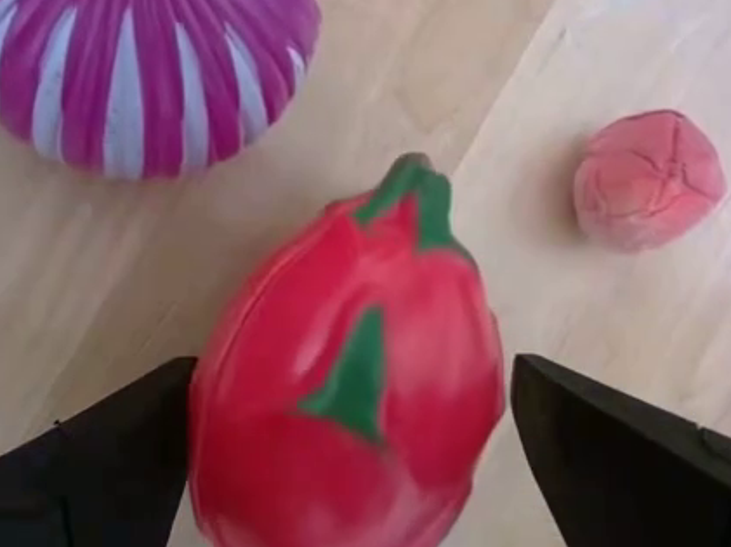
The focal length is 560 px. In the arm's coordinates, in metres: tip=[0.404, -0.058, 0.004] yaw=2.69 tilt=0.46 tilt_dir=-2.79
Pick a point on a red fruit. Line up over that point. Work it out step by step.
Red fruit: at (349, 393)
Where the gripper would land: (353, 378)
Gap right in the image: about -0.012 m
Gap up in the image: about 0.003 m
Image right, in the arm's axes = (cos(yaw), sin(yaw)) = (cos(2.69), sin(2.69)) = (-0.900, 0.436)
Image up, in the arm's axes = (-sin(yaw), cos(yaw)) = (-0.436, -0.900)
Move = gap right * image right + gap up * image up = -0.012 * (-0.900, 0.436) + 0.003 * (-0.436, -0.900) = (0.009, -0.008) m
Target = tip + move = (0.404, -0.058) + (0.009, -0.008) = (0.413, -0.066) m
Distance to move = sqrt(0.009^2 + (-0.008)^2) = 0.012 m
Lined up already (within 0.02 m)? 0.012 < 0.02, so yes
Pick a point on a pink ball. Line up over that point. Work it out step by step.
Pink ball: at (650, 177)
Where the gripper would land: (353, 378)
Gap right in the image: about 0.065 m
Gap up in the image: about 0.040 m
Image right, in the arm's axes = (cos(yaw), sin(yaw)) = (cos(2.69), sin(2.69)) = (-0.900, 0.436)
Image up, in the arm's axes = (-sin(yaw), cos(yaw)) = (-0.436, -0.900)
Move = gap right * image right + gap up * image up = 0.065 * (-0.900, 0.436) + 0.040 * (-0.436, -0.900) = (-0.076, -0.008) m
Target = tip + move = (0.404, -0.058) + (-0.076, -0.008) = (0.328, -0.066) m
Distance to move = sqrt((-0.076)^2 + (-0.008)^2) = 0.076 m
Lined up already (within 0.02 m)? 0.076 >= 0.02, so no
